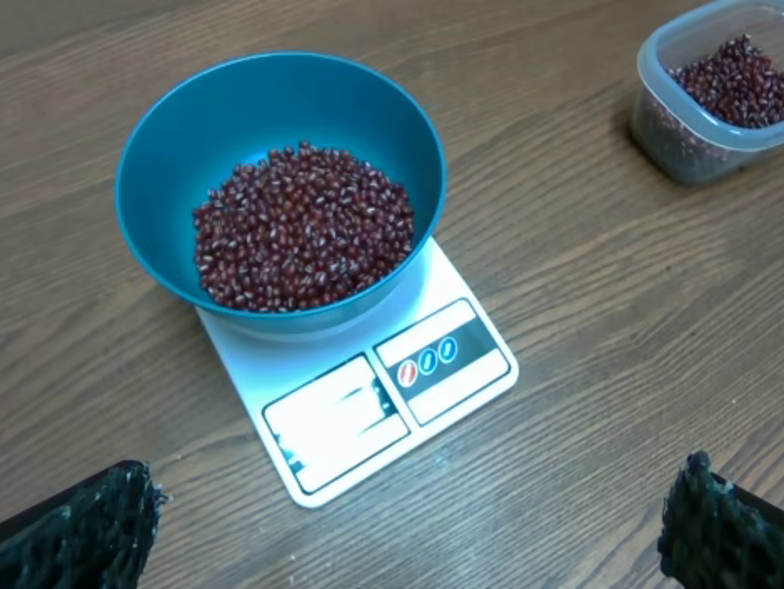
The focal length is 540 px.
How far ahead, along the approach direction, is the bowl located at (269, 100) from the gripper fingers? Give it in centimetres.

About 27.9 centimetres.

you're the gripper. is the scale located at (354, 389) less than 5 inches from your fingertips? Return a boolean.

False

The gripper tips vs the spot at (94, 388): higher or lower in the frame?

Lower.

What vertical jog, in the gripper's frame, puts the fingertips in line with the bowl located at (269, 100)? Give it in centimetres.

Up: 3.7 centimetres.

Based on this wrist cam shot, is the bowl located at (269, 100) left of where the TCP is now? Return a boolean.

True

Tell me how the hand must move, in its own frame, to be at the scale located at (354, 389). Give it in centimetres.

Left: 3.8 centimetres, down: 11.2 centimetres, forward: 19.0 centimetres.

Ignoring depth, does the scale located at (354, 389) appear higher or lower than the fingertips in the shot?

Higher.

